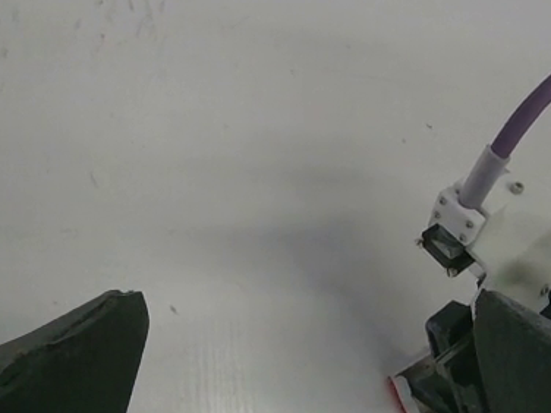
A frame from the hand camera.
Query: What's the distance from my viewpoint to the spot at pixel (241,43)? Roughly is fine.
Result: Approx. 0.41 m.
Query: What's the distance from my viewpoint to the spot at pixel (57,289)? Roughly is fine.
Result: Approx. 0.33 m.
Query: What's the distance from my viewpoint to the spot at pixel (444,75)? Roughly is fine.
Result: Approx. 0.46 m.
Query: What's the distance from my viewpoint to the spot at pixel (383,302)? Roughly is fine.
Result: Approx. 0.39 m.
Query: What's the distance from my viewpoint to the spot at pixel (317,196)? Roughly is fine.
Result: Approx. 0.39 m.
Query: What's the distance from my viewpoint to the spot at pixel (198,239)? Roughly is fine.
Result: Approx. 0.36 m.
